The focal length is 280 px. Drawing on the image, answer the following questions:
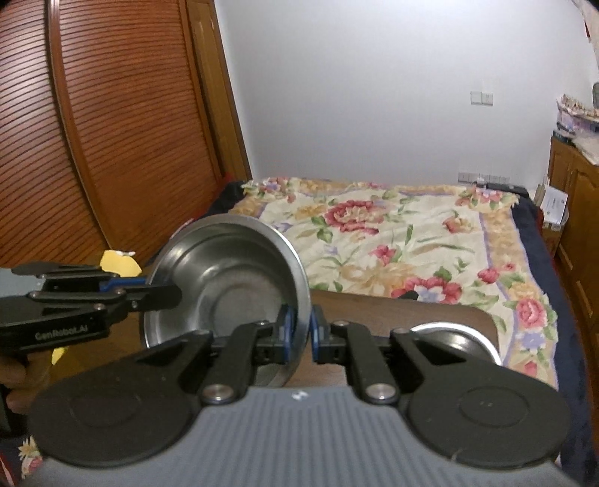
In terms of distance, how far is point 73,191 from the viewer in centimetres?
69.7

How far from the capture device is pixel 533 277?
2.074 feet

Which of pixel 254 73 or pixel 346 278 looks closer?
pixel 346 278

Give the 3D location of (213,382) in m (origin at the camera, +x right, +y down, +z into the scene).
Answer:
(-0.021, 0.032, 0.058)

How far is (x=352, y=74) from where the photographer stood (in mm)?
1609

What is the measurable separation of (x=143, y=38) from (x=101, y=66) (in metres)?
0.25

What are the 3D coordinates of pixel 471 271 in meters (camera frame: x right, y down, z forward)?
(0.518, 0.074, 0.730)

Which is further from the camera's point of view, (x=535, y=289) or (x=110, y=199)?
(x=110, y=199)

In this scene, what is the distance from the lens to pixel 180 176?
3.698 ft

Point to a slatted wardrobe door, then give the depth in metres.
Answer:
(94, 131), 0.703 metres

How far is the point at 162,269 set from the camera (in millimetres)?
163

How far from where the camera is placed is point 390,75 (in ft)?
4.96

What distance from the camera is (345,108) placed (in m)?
1.77

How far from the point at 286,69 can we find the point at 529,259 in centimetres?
192.4

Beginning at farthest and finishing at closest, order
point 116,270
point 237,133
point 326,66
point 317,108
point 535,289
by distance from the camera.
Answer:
point 237,133 → point 317,108 → point 326,66 → point 116,270 → point 535,289

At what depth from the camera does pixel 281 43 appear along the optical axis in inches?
64.15

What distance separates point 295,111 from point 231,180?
3.073 ft

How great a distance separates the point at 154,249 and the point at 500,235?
1352 millimetres
